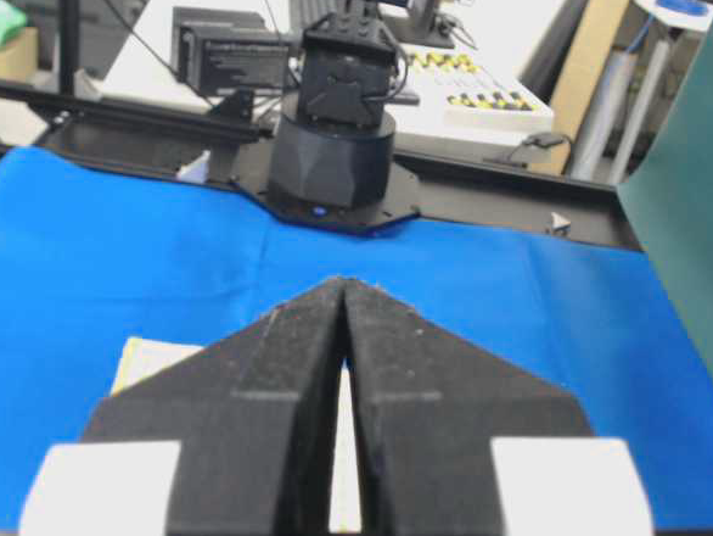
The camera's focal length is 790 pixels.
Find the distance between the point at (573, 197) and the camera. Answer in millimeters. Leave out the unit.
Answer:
912
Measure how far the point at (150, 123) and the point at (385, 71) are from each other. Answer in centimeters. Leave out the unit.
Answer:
35.1
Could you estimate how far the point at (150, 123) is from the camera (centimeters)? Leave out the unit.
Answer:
87.0
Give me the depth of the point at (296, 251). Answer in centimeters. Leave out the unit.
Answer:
65.6
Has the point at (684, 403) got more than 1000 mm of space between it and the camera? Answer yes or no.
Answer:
no
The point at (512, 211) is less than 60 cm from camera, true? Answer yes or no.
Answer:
no
